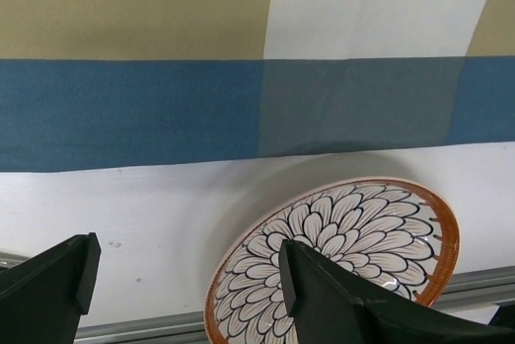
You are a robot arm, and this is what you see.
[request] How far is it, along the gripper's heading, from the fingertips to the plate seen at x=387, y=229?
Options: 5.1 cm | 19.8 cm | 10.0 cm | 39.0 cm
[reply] 10.0 cm
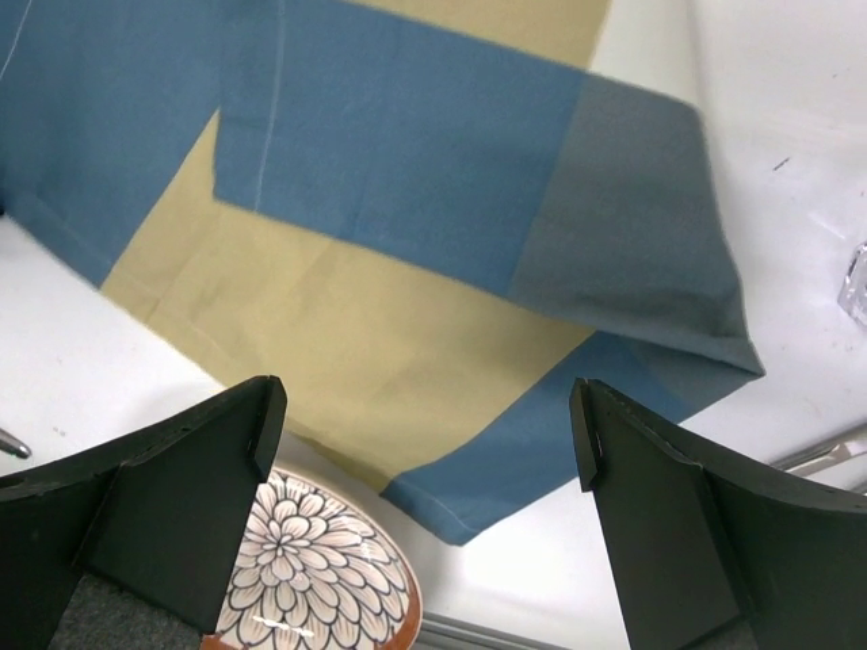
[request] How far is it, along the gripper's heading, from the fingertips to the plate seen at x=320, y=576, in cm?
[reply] 1.8 cm
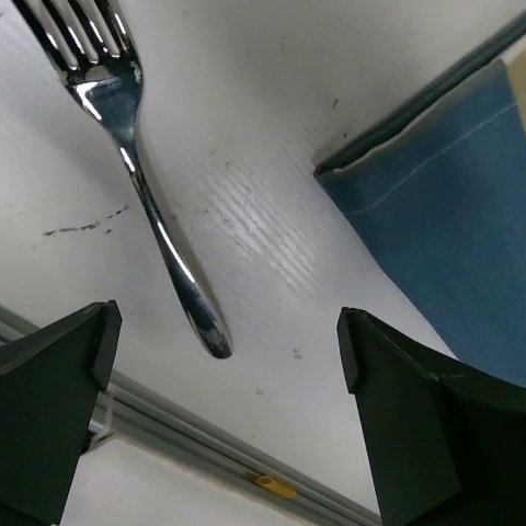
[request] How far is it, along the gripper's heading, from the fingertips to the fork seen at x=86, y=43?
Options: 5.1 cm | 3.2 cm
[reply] 5.1 cm
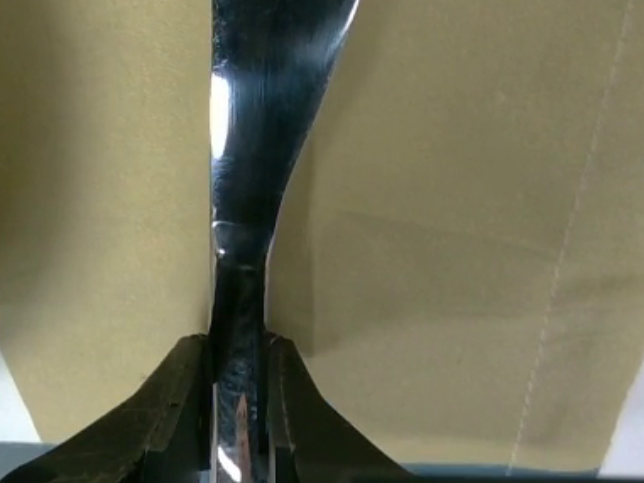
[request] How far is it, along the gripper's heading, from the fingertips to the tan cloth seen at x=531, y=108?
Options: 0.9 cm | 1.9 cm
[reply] 1.9 cm
